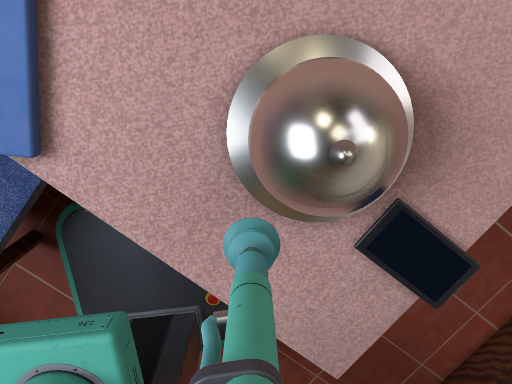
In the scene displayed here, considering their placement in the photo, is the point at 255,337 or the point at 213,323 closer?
the point at 255,337

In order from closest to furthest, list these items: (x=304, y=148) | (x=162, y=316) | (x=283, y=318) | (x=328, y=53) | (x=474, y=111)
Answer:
(x=304, y=148) → (x=328, y=53) → (x=474, y=111) → (x=283, y=318) → (x=162, y=316)

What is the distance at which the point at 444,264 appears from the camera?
2.023ft

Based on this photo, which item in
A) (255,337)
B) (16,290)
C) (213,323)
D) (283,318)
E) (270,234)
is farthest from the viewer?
(16,290)

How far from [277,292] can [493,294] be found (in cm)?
126.3

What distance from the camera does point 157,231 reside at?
1.991 ft

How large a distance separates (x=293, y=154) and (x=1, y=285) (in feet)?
4.903

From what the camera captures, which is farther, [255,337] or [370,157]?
[370,157]

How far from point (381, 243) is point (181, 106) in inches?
14.01

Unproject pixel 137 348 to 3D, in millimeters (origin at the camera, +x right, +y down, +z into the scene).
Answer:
(-317, 419, 1074)

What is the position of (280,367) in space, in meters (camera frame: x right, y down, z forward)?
(0.098, 0.702, 1.606)

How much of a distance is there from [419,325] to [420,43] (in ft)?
4.319

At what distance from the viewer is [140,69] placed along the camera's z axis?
542mm

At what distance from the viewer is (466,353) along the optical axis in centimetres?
159.7

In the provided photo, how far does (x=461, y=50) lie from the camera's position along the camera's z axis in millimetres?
540

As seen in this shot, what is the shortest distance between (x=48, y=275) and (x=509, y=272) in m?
1.715

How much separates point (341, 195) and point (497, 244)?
1295 millimetres

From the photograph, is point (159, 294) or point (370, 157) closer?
point (370, 157)

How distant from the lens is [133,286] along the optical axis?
1209 mm

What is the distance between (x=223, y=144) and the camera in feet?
1.875

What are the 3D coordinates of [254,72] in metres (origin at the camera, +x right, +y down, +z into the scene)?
(-0.002, -0.158, 0.532)

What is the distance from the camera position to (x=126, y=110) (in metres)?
0.557

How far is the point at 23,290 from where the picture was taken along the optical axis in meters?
1.498
